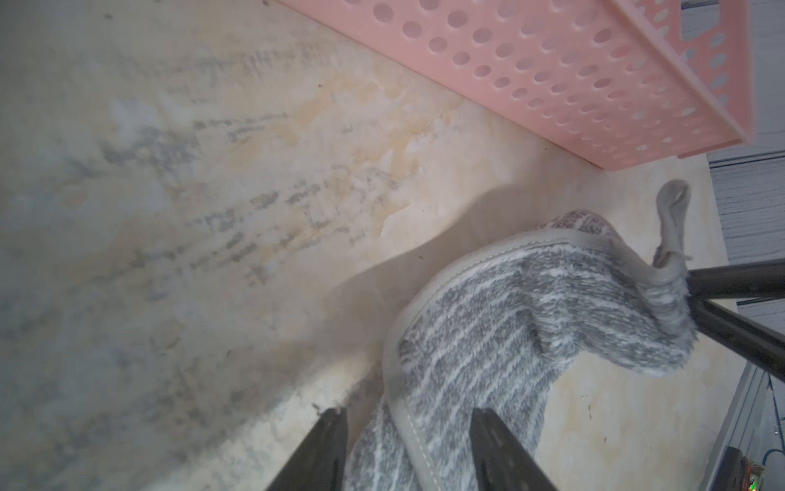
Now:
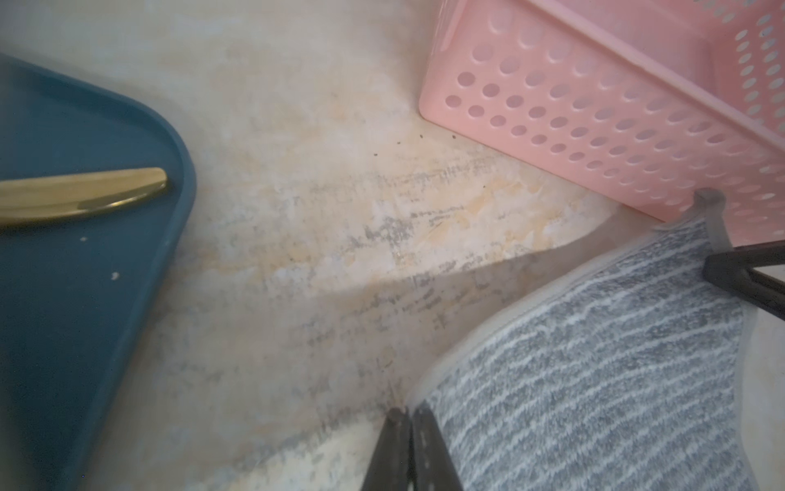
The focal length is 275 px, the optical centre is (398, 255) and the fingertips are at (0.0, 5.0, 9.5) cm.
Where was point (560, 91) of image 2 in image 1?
out of view
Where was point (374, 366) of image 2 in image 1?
[147, 349]
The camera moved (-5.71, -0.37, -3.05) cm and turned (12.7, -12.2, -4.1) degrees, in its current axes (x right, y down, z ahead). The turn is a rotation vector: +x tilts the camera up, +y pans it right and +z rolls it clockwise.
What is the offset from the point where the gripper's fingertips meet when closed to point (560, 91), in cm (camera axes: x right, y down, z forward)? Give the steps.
Same point in image 1: out of view, so can't triangulate
Estimated depth ≈ 13.2 cm
Right of the camera ≈ 7.8 cm
Down from the camera ≈ -7.4 cm
Offset = (right, down, depth) − fingertips = (7.8, -7.4, 13.2) − (0.0, 5.0, 9.5) = (7.8, -12.4, 3.7) cm
Would closing now pinch that exact spot? no
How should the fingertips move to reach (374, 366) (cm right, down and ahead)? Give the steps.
Same point in image 1: (147, 349)
Lens distortion: small
Without the rotation = (147, 349) rotated by (-12.7, 12.2, 4.1) degrees = (214, 386)
Disparity in x = 214 − 374 = -160 px
Pixels from centre = 214 − 398 = -184 px
Depth = (focal length × move right − pixels from centre × move ahead) ÷ disparity = (275 × (-5.71) − (-184) × (-3.05)) ÷ (-160) = (-1570.25 − 561.2) ÷ (-160) = -2131.45 ÷ (-160) = 13.3 cm
Right of the camera ≈ -1.2 cm
Down from the camera ≈ 5.0 cm
Offset = (right, down, depth) − fingertips = (-1.2, 5.0, 13.3) − (0.0, 5.0, 9.5) = (-1.2, 0.0, 3.8) cm
Would closing now pinch that exact spot? no
